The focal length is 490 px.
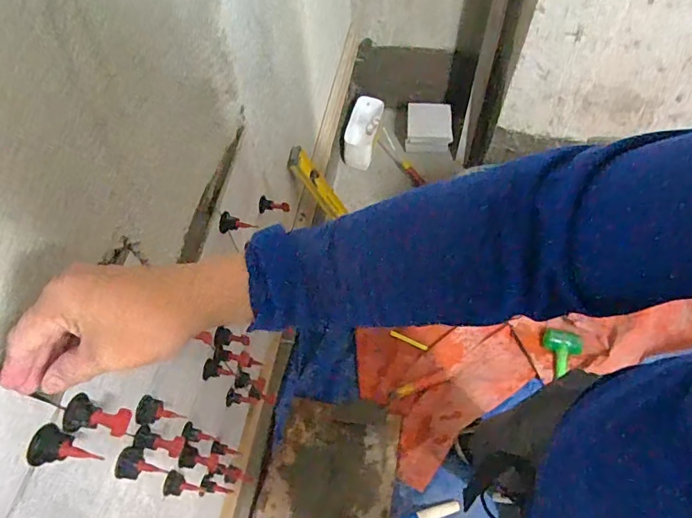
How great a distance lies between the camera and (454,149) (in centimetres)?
181.6

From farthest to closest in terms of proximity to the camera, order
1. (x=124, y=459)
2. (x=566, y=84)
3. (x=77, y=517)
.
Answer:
(x=566, y=84) > (x=124, y=459) > (x=77, y=517)

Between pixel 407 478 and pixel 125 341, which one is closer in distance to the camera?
pixel 125 341

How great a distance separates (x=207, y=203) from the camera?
65.9 cm

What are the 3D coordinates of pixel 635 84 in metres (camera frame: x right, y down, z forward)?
(0.767, -0.464, 1.292)

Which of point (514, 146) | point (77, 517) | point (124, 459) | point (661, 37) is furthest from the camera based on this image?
point (514, 146)

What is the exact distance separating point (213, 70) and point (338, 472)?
1.049m

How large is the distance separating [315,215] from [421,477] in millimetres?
742

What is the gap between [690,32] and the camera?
1150mm

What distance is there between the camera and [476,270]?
339mm

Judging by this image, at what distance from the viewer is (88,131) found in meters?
0.408

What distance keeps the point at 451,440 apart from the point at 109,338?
1172 millimetres

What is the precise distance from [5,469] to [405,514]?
1.086 m

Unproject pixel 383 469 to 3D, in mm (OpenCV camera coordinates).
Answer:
(100, 556, 1288)

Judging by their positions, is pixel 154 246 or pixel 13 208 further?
pixel 154 246

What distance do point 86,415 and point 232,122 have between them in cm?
44.7

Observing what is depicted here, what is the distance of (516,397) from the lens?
1.307 m

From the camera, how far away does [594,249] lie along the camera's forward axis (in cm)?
31.7

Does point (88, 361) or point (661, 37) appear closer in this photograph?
point (88, 361)

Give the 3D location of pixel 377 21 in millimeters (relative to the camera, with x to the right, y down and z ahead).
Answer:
(103, -775, 1586)

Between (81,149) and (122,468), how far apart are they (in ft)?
1.087

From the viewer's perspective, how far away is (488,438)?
51.49 inches

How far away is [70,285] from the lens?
0.304 metres
